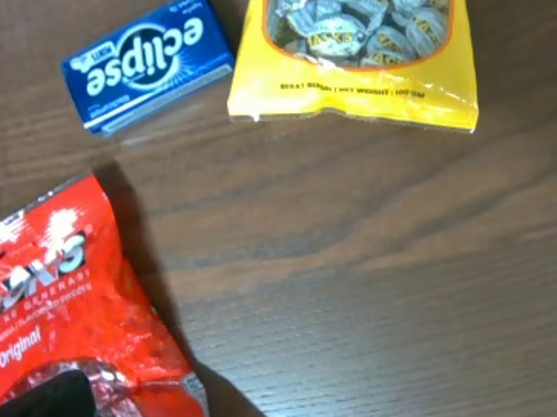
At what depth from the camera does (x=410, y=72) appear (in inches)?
8.24

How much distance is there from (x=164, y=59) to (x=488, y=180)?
0.515ft

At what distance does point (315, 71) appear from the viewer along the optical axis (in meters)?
0.218

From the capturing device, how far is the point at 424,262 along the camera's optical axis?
0.732 ft

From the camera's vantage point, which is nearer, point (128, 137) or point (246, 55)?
point (246, 55)

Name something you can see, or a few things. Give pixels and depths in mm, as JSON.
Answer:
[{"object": "blue Eclipse pack", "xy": [145, 60], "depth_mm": 235}, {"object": "red snack packet", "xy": [59, 353], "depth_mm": 227}, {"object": "yellow bag", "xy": [356, 29], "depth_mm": 213}]

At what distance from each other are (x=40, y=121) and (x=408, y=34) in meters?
0.190

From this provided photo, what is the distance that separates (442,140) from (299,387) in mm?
134

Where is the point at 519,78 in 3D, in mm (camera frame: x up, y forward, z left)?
(59, 218, -110)

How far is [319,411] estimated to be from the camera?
9.07 inches

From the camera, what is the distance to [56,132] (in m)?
0.269

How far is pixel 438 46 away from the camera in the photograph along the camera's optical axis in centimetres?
20.8

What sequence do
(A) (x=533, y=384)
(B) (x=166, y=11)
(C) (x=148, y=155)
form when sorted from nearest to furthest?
(A) (x=533, y=384) < (B) (x=166, y=11) < (C) (x=148, y=155)

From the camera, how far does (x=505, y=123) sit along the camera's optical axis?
8.60 inches

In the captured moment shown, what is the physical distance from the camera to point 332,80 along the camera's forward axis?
217 millimetres

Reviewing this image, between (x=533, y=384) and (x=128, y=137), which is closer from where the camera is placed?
(x=533, y=384)

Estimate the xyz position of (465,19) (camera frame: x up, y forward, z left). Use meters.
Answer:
(0.082, 0.211, -0.082)

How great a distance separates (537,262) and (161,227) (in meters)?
0.179
